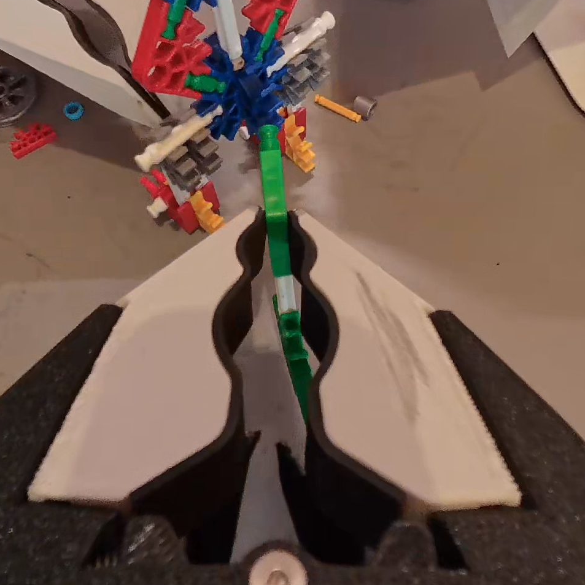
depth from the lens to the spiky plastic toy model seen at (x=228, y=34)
About 0.13 meters from the camera.

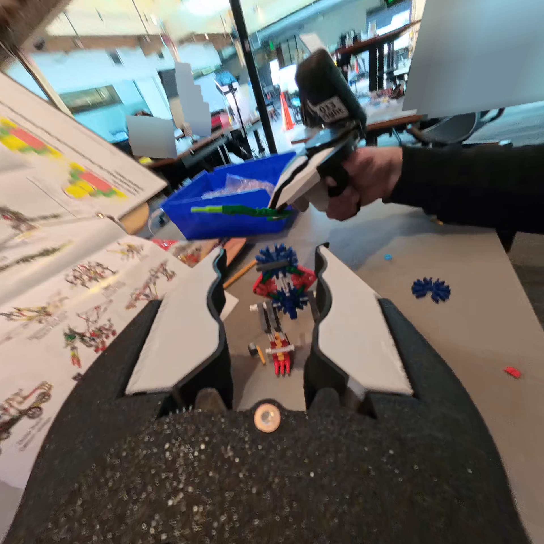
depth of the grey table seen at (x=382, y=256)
About 0.34 meters from the camera.

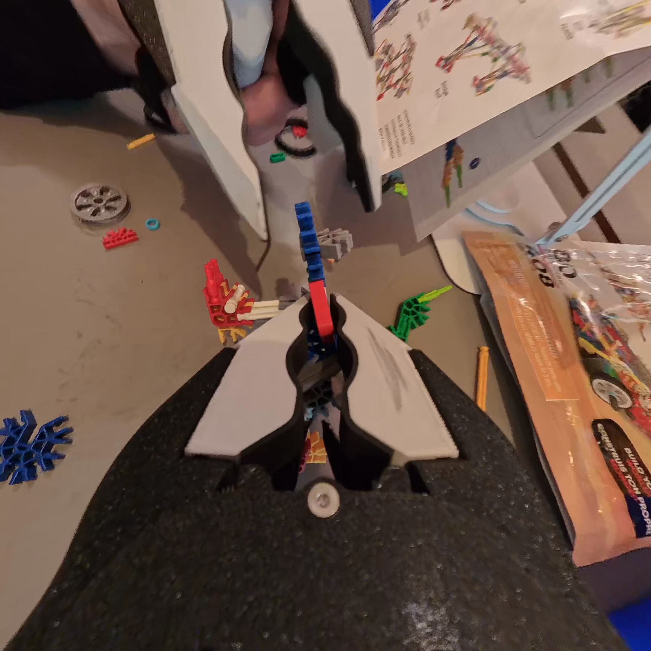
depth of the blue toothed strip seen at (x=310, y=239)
About 0.12 meters from the camera.

